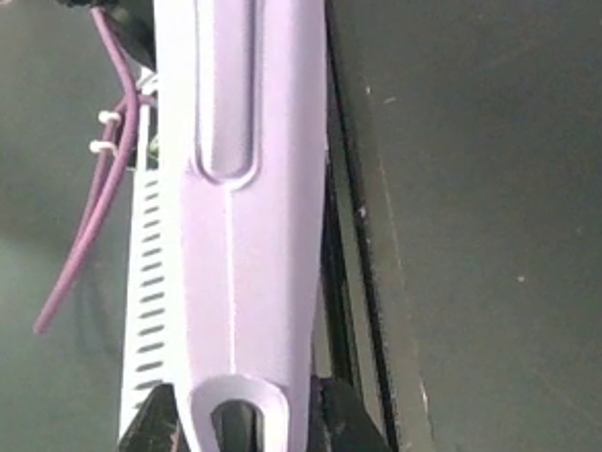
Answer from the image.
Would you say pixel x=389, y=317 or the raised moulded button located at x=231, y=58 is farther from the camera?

Pixel x=389, y=317 lies farther out.

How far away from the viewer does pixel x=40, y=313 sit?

Approximately 52.5 cm.

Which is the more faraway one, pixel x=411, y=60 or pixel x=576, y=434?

Pixel x=411, y=60 sits farther back.

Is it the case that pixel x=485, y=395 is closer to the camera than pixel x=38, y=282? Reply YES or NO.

YES.

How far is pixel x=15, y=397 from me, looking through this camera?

Pixel x=15, y=397 sits about 49.8 cm away.

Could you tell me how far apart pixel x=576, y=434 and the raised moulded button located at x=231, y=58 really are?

Estimated: 34.1 cm.

